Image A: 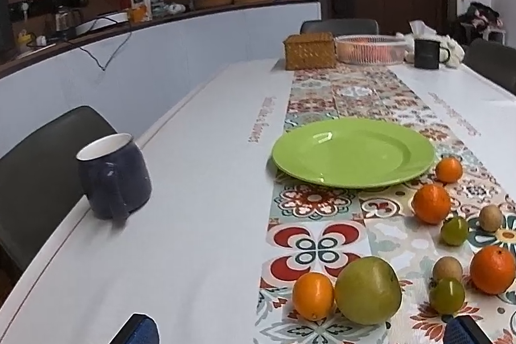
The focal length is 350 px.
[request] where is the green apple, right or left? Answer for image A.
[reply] right
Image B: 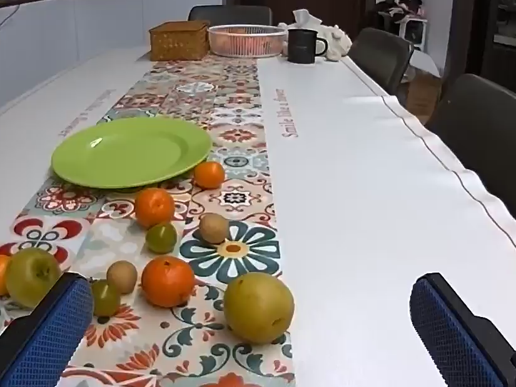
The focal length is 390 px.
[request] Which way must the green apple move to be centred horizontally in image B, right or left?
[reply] right
